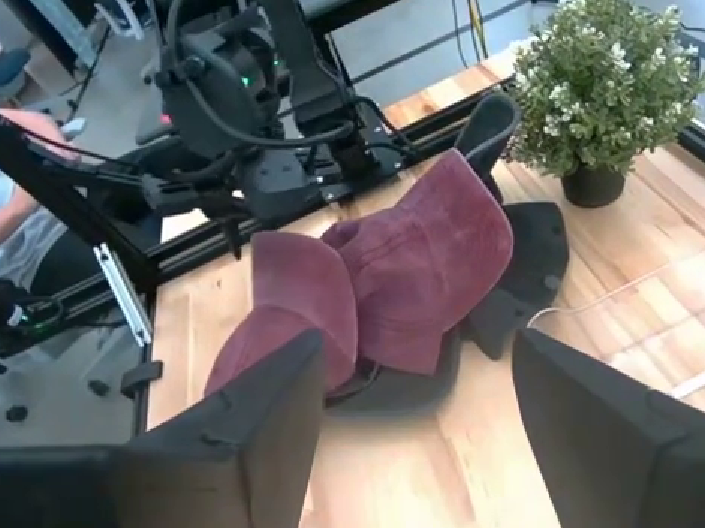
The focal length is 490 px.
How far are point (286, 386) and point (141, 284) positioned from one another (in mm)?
748

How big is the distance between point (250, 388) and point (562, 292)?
484mm

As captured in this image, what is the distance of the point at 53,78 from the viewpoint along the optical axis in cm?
424.5

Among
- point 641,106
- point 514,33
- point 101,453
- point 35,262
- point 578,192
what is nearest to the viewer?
point 101,453

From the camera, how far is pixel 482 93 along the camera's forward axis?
2.439 feet

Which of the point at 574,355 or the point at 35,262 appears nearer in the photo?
the point at 574,355

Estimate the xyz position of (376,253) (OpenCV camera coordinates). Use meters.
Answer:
(0.024, -0.010, 0.463)

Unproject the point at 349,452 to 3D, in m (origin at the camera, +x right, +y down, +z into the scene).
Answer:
(-0.002, 0.186, 0.476)

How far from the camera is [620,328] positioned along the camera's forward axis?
448mm

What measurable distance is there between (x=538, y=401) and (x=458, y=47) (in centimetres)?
275.1

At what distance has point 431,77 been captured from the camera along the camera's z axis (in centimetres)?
242.0

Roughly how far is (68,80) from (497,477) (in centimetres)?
506.2

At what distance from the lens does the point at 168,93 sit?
339mm

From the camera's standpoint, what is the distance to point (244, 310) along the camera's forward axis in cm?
66.2

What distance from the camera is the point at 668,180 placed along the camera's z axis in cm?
53.0

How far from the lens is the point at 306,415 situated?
8.5 cm

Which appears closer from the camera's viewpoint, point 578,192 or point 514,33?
point 578,192

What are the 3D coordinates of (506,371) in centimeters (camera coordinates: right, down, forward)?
(15.1, 10.5, 46.4)

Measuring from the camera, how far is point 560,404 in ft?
0.268

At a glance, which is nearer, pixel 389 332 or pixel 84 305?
pixel 389 332

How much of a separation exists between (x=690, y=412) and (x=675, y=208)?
54.0 cm

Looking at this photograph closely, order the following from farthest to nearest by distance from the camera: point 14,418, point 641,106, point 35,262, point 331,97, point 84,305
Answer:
point 14,418 > point 35,262 > point 84,305 > point 331,97 > point 641,106

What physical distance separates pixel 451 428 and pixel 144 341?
459 mm
